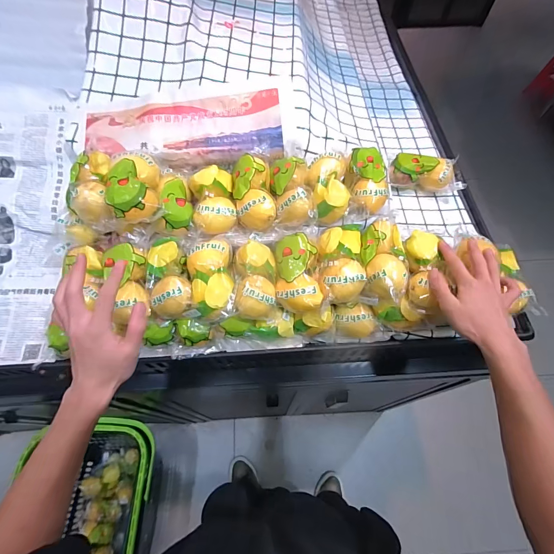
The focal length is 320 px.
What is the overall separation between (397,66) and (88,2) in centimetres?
79.3

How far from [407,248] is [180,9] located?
1.999ft

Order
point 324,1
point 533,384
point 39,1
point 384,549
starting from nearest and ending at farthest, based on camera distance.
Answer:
point 533,384, point 384,549, point 39,1, point 324,1

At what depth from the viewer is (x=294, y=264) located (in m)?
0.496

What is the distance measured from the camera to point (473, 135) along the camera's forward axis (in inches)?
84.10

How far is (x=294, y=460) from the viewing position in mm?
1295

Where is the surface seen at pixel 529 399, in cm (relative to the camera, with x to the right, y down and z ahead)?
(28.7, 13.9, 36.3)

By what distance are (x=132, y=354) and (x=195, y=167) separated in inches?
13.93

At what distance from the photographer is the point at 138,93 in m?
0.595

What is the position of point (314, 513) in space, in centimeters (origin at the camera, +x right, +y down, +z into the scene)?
(6.3, 39.6, 53.5)

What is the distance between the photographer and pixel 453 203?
2.291 ft

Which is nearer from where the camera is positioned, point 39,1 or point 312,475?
point 39,1

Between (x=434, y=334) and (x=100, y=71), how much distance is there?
774mm

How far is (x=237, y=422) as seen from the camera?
139.1 centimetres

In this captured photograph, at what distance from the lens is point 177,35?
0.603 m

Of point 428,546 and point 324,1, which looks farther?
point 428,546

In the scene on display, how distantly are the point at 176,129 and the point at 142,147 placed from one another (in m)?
0.069

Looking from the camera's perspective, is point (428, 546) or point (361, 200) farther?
point (428, 546)

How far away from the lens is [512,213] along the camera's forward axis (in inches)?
80.65

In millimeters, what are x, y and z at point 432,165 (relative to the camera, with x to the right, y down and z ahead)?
(323, -231, 665)

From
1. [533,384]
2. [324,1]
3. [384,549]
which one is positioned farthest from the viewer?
[324,1]

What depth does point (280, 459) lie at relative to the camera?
1.303m

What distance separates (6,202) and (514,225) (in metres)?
2.520
